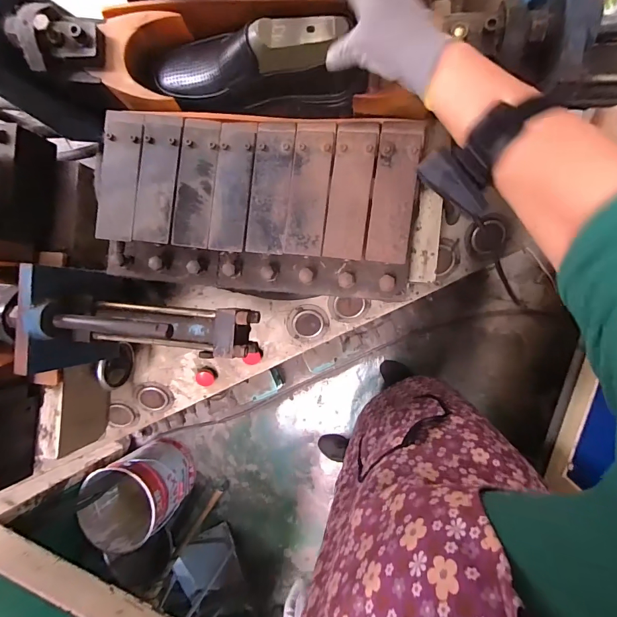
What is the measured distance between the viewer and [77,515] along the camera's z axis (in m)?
1.353

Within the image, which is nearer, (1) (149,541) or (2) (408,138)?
(2) (408,138)

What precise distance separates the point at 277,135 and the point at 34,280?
1.158 ft

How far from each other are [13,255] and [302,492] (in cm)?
138.2

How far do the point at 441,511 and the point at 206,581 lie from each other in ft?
5.910

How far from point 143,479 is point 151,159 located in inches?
49.88

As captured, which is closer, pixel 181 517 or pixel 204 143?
pixel 204 143

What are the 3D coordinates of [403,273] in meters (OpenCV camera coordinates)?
(0.120, -0.044, 0.465)

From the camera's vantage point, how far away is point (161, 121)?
1.531ft

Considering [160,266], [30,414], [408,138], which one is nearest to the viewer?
[408,138]

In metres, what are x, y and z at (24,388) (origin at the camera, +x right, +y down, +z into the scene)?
(-0.470, 0.132, 0.610)

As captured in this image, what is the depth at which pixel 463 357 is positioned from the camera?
1447mm

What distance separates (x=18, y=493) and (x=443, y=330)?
1535 millimetres

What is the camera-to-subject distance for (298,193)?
44.8cm

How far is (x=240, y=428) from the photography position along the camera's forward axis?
160.1cm

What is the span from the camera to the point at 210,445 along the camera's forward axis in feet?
5.426

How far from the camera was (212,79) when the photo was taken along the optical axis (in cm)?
48.3

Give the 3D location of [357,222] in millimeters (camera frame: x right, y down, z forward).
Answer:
(58, -101, 435)

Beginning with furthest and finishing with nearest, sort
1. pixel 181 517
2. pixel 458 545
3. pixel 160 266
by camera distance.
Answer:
pixel 181 517 > pixel 160 266 > pixel 458 545

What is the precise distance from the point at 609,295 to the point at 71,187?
0.748 m

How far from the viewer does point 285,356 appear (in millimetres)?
833

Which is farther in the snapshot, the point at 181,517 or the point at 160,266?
the point at 181,517

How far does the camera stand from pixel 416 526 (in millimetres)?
267
